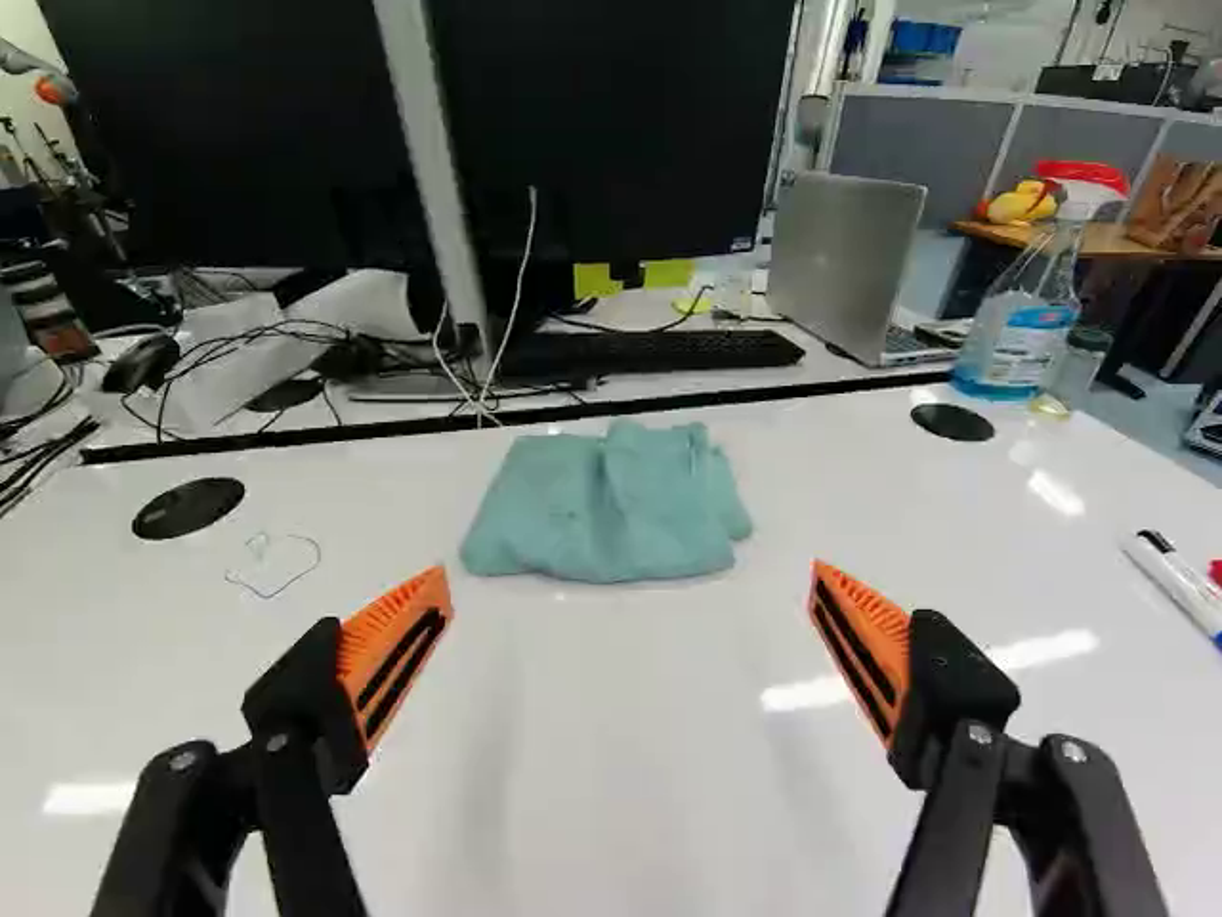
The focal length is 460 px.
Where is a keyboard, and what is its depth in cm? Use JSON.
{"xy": [548, 354], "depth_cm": 62.8}
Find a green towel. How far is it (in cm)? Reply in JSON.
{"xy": [631, 505], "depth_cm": 39.5}
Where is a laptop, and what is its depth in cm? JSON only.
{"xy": [842, 237], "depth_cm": 66.1}
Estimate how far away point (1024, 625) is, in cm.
32.2
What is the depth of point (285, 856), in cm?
8.2
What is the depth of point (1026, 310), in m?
0.540
